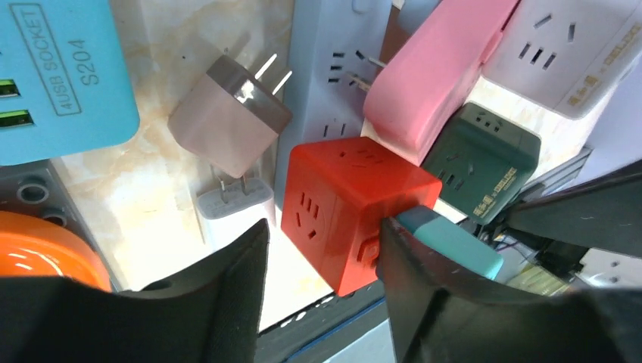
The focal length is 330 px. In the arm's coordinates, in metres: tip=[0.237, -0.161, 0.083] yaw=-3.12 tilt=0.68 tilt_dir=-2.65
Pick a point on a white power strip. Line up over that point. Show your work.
White power strip: at (567, 53)
Where the gripper would land: (323, 221)
Gap right in the picture ≈ 0.118 m
Gap up in the picture ≈ 0.066 m
Picture right, in the arm's axes = (cos(yaw), sin(yaw)) = (cos(-3.12), sin(-3.12)) = (-1.000, -0.022)
Picture up, in the arm's axes = (-sin(yaw), cos(yaw)) = (0.022, -1.000)
Move = gap right · picture right + gap up · picture up = 0.118 · (-1.000, -0.022) + 0.066 · (0.022, -1.000) = (-0.117, -0.069) m
New position = tip + move = (0.237, -0.161) + (-0.117, -0.069) = (0.120, -0.230) m
Length of the move = √((-0.117)² + (-0.069)²) = 0.136 m
Lined up to begin with (within 0.02 m)? 0.136 ≥ 0.02, so no
